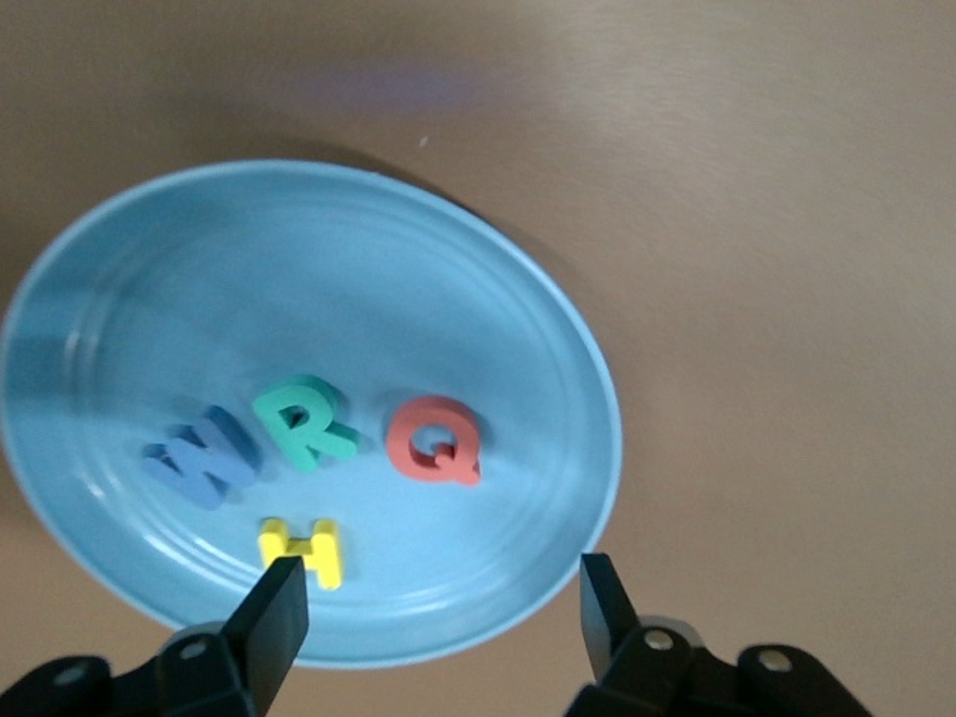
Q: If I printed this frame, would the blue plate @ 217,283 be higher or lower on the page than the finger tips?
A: Higher.
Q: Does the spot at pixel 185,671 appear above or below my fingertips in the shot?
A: Below.
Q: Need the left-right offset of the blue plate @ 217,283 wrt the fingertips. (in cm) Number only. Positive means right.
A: -7.1
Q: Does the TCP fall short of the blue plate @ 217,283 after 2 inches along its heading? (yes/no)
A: No.
